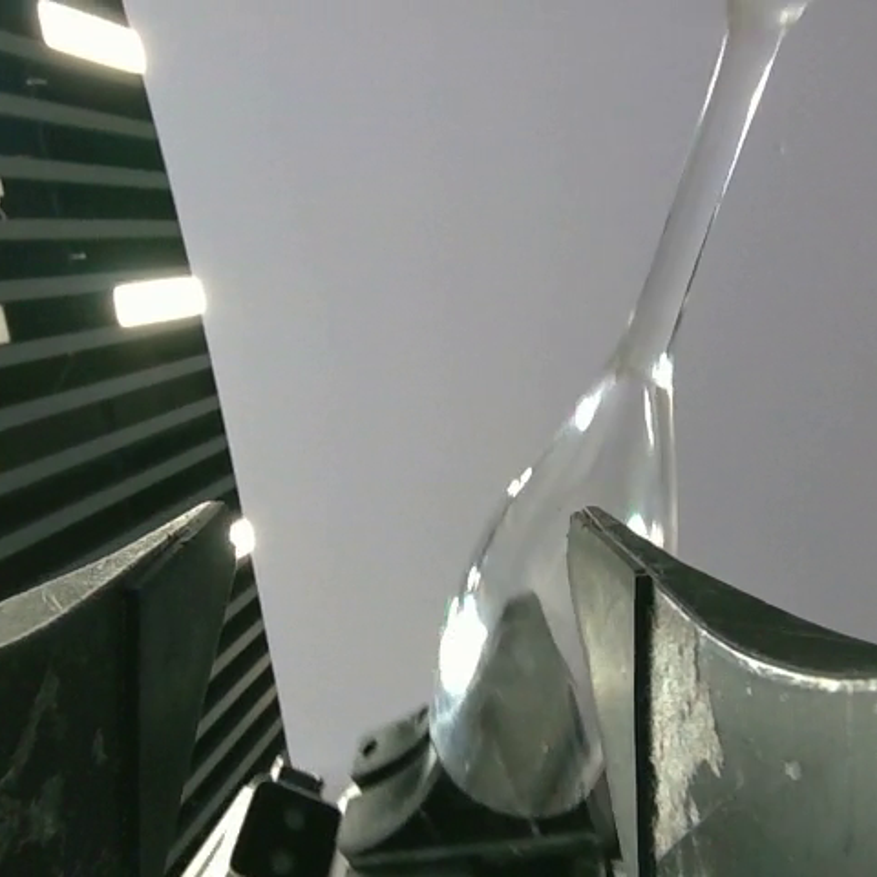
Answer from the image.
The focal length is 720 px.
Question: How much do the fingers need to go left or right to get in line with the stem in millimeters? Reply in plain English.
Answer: Around 195 millimeters to the right.

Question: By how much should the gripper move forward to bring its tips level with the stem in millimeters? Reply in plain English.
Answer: Roughly 355 millimeters ahead of the tips.

